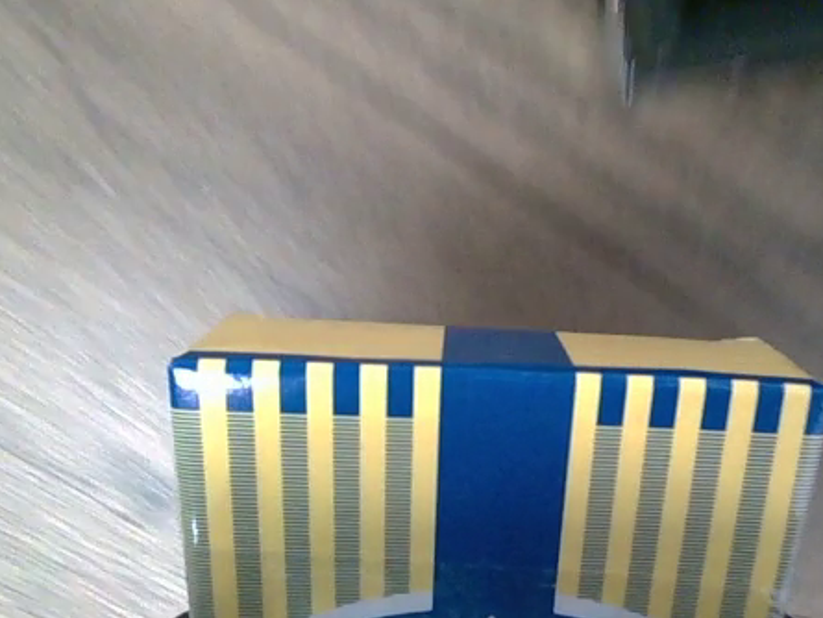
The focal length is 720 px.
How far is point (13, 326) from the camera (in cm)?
14.0
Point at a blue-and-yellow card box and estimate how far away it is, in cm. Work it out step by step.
Location: (489, 557)
Edge pixels: (188, 575), (787, 578)
Size in pixels = sqrt((787 - 188)^2 + (578 - 575)^2) = 599 px
Physical size: about 6.1 cm
Distance from the camera = focal length * physical size / size in pixels = 720 * 6.1 / 599 = 7.3 cm
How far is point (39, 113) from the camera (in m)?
0.132
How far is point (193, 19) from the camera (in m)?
0.130
